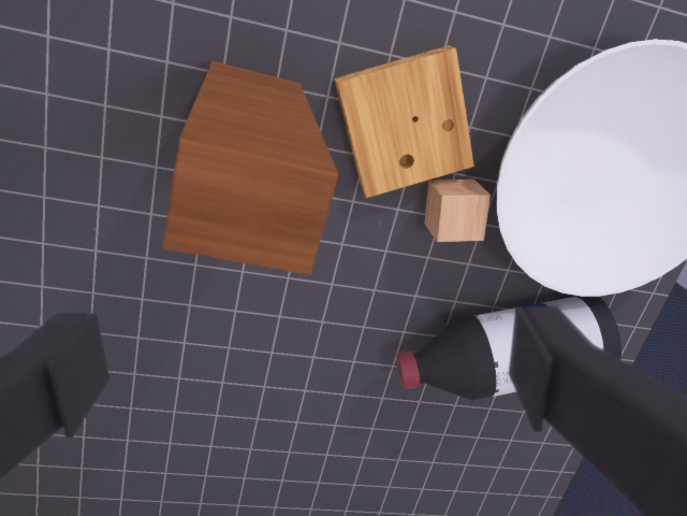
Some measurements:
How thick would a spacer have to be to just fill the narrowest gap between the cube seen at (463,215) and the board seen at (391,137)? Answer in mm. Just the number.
7
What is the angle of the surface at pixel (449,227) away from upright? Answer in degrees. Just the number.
90
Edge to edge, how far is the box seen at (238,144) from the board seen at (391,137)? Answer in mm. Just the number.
24
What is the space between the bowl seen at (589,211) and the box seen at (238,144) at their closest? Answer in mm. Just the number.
143
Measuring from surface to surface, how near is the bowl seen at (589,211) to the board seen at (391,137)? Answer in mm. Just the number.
21
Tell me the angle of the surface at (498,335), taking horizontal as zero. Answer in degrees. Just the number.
62
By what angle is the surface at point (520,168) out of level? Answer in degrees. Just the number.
33
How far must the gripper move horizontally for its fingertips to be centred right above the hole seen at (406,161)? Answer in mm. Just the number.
108
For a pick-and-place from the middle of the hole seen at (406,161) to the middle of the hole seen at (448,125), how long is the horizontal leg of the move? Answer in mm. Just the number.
39
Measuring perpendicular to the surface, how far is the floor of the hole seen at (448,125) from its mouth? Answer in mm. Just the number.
5
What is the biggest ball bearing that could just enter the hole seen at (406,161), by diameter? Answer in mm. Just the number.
11
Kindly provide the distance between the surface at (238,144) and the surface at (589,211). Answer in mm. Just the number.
354
